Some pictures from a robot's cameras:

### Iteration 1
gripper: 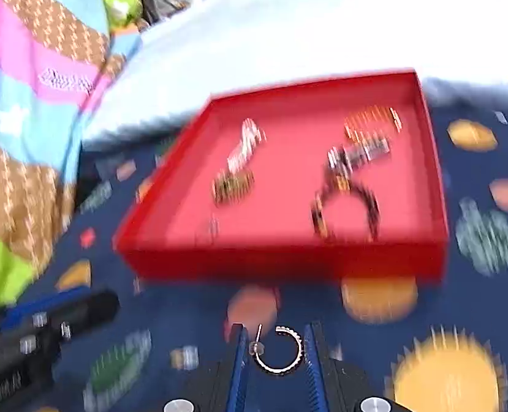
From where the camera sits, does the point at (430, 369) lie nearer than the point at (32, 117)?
yes
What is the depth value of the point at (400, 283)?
approx. 9.0 inches
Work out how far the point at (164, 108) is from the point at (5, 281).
approx. 12.3 inches
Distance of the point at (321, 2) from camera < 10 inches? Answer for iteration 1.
no

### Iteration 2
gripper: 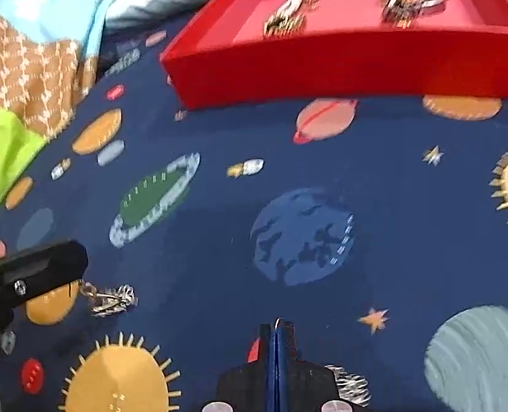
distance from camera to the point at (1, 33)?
approx. 16.2 inches
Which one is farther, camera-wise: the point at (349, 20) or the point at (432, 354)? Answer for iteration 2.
the point at (349, 20)

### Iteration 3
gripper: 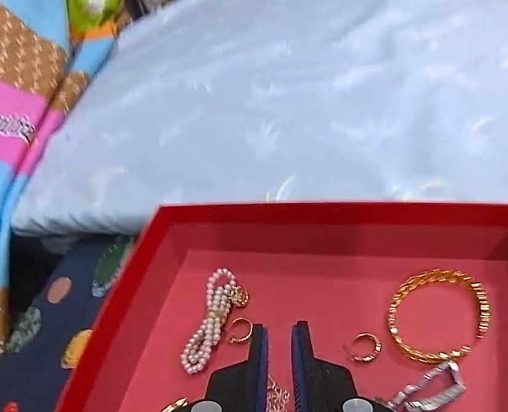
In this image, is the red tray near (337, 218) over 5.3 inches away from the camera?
yes
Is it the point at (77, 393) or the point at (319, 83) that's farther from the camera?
the point at (319, 83)
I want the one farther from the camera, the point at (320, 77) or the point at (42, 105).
the point at (42, 105)

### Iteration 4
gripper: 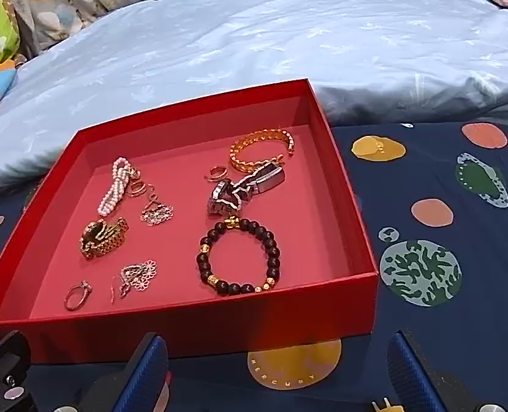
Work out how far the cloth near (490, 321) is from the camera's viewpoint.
approx. 6.7 inches
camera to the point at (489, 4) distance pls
approx. 25.6 inches
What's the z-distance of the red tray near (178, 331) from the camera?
approx. 6.9 inches
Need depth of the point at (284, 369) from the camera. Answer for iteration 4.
approx. 7.0 inches
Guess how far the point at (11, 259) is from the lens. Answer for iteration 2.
approx. 4.9 inches
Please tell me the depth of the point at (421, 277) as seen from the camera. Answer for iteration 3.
approx. 8.1 inches
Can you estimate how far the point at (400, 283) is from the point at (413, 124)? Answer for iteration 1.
approx. 7.8 inches
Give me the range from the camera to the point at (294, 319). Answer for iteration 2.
approx. 6.0 inches
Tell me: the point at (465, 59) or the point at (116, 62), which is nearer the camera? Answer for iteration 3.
the point at (465, 59)
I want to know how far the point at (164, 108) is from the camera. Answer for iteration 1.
approx. 19.5 inches
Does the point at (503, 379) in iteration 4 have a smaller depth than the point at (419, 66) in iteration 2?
yes
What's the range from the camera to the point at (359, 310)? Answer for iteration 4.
approx. 6.7 inches
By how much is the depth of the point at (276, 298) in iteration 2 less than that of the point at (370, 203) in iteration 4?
4.0 inches
